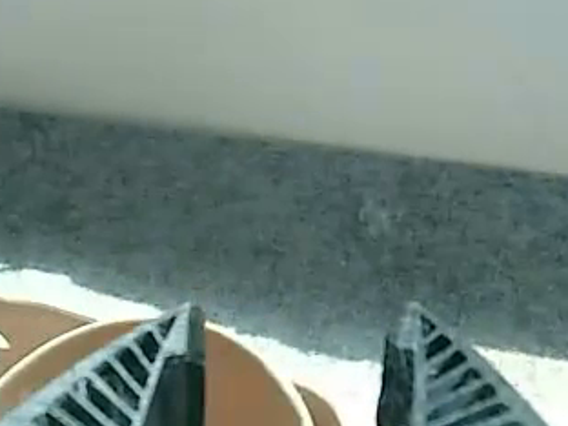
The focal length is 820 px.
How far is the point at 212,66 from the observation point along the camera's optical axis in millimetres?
413

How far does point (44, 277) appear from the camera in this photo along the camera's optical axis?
39.5 cm

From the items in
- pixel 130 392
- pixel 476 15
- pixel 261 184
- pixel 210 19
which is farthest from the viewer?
pixel 261 184

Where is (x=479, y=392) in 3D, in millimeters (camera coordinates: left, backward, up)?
(-26, -110, -23)

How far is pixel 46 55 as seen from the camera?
1.410ft

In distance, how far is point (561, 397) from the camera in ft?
1.168

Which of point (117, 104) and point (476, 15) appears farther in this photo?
point (117, 104)

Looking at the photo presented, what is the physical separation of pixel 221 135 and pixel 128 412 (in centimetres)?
35.1

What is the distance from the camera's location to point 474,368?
0.373 feet

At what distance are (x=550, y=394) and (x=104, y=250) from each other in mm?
215

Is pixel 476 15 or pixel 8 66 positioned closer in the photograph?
pixel 476 15

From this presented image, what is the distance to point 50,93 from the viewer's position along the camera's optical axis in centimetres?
45.4

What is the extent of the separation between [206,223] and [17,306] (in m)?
0.203

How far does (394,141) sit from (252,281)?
0.357ft

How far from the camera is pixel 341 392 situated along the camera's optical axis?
35.8cm

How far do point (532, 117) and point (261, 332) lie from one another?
16.6 centimetres

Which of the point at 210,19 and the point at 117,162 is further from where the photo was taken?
the point at 117,162

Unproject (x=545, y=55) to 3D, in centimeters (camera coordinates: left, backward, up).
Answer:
(-11.6, -36.6, 7.0)

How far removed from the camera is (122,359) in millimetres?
118

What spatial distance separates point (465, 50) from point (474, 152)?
2.78 inches

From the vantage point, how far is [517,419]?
103mm

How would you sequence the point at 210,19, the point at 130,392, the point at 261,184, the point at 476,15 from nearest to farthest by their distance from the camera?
the point at 130,392
the point at 476,15
the point at 210,19
the point at 261,184

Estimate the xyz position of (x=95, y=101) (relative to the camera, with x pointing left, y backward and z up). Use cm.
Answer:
(10.5, -45.3, 6.3)
